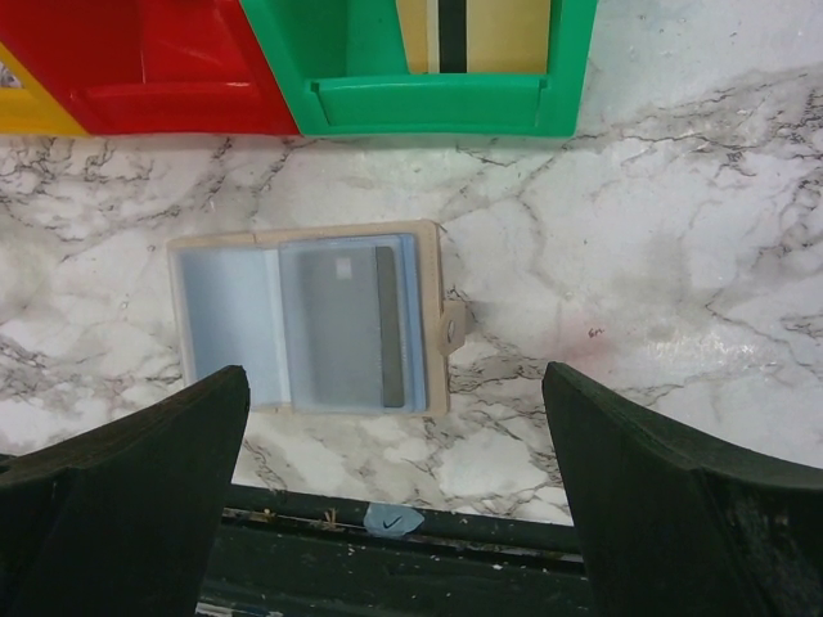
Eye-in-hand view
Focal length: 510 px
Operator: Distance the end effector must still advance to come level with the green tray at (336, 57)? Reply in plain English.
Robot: Roughly 0.158 meters ahead of the tips.
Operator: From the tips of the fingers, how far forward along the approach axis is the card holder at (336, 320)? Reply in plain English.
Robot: The card holder at (336, 320): 0.088 meters.
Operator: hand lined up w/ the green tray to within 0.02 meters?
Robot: no
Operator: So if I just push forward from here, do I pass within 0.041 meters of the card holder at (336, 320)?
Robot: no
